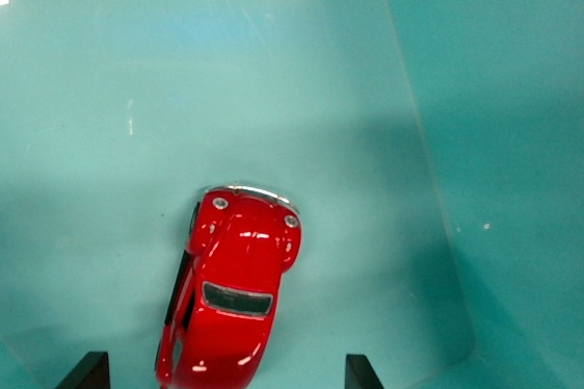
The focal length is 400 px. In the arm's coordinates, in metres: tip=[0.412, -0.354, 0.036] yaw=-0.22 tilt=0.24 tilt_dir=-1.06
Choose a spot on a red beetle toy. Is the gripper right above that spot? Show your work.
Red beetle toy: at (234, 304)
Where the gripper would land: (229, 357)
Error right in the image ≈ 0.003 m
Error up in the image ≈ 0.023 m
Image right, in the arm's axes = (cos(yaw), sin(yaw)) = (cos(-0.22), sin(-0.22)) = (0.976, -0.218)
Image up, in the arm's axes = (-sin(yaw), cos(yaw)) = (0.218, 0.976)
Move = error right × image right + error up × image up = 0.003 × (0.976, -0.218) + 0.023 × (0.218, 0.976) = (0.008, 0.022) m
New position = tip + move = (0.412, -0.354) + (0.008, 0.022) = (0.420, -0.332) m
Distance to move = √(0.008² + 0.022²) = 0.023 m
Lined up (within 0.02 m)? 0.023 ≥ 0.02, so no
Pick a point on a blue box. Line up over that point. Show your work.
Blue box: at (504, 122)
Where the gripper would land: (229, 357)
Error right in the image ≈ 0.100 m
Error up in the image ≈ 0.094 m
Image right, in the arm's axes = (cos(yaw), sin(yaw)) = (cos(-0.22), sin(-0.22)) = (0.976, -0.218)
Image up, in the arm's axes = (-sin(yaw), cos(yaw)) = (0.218, 0.976)
Move = error right × image right + error up × image up = 0.100 × (0.976, -0.218) + 0.094 × (0.218, 0.976) = (0.118, 0.070) m
New position = tip + move = (0.412, -0.354) + (0.118, 0.070) = (0.530, -0.284) m
Distance to move = √(0.118² + 0.070²) = 0.137 m
Lined up already (within 0.02 m)? 0.137 ≥ 0.02, so no
